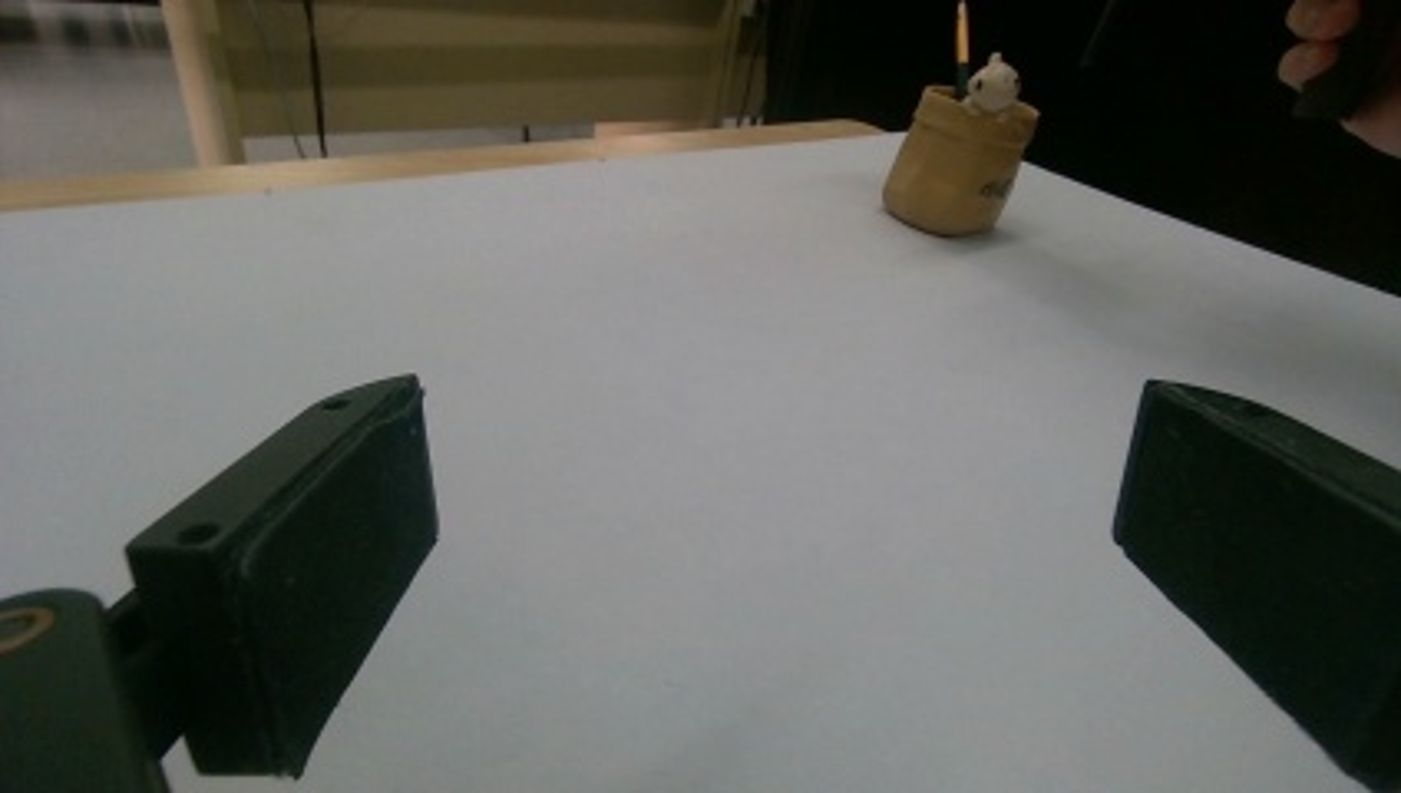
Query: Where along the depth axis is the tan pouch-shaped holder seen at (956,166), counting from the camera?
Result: 43 centimeters
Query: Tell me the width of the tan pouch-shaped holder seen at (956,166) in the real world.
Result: 7 centimeters
